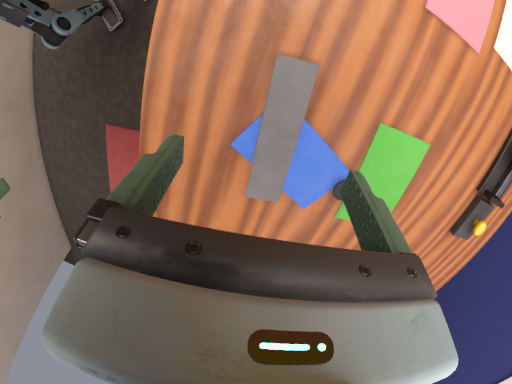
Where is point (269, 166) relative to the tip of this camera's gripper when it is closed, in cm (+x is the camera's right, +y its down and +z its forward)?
(1.4, -2.3, 22.1)

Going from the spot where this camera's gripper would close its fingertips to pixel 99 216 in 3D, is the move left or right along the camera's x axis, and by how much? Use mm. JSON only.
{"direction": "left", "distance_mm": 63}

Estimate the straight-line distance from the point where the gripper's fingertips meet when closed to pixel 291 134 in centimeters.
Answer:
20.4

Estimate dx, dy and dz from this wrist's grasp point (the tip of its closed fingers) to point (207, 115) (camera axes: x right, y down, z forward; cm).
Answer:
(-7.9, -9.6, 18.1)

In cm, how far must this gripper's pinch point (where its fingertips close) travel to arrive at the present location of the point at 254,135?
20.6

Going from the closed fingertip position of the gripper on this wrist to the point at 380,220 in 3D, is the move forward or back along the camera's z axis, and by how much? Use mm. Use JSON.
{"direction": "back", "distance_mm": 42}

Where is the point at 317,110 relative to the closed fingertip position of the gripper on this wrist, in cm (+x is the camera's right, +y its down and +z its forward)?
(8.2, -10.1, 17.0)

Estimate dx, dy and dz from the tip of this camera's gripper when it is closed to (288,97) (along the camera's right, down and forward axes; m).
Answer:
(0.038, -0.113, 0.155)

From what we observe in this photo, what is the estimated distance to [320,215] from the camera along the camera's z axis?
439 millimetres

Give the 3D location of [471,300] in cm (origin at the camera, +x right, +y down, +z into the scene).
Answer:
(166.8, 84.0, 114.0)

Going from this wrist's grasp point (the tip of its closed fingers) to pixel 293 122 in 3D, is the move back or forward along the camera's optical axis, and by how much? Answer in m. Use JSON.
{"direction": "forward", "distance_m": 0.176}

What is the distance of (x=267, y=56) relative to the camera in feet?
0.918

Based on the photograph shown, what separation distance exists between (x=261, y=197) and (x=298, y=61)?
23.1 centimetres

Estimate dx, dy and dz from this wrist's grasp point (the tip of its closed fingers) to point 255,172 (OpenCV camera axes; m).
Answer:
(-0.008, -0.014, 0.229)

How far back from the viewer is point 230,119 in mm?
336

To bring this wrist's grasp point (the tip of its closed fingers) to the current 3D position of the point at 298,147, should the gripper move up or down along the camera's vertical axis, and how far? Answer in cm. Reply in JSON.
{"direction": "up", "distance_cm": 5.1}

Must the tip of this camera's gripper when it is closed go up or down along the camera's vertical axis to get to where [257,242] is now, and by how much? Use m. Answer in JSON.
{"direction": "down", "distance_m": 0.032}

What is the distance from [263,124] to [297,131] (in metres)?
0.051

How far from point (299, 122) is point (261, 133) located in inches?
2.29

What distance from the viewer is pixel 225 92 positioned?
1.022ft
